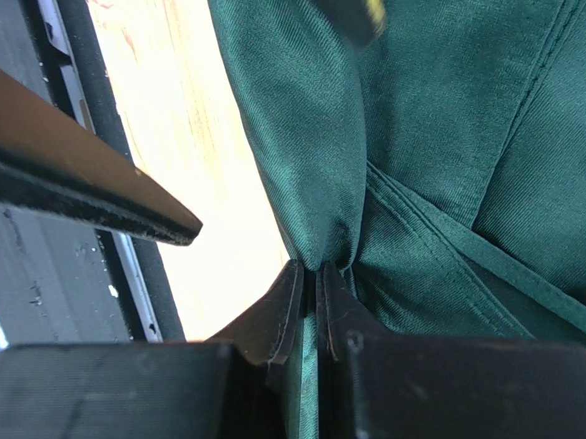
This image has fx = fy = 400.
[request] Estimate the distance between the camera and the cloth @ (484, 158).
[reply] 5.0 inches
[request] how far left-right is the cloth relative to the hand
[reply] right 2.2 inches
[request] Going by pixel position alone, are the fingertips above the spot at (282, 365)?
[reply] yes
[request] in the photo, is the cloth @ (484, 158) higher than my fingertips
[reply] yes
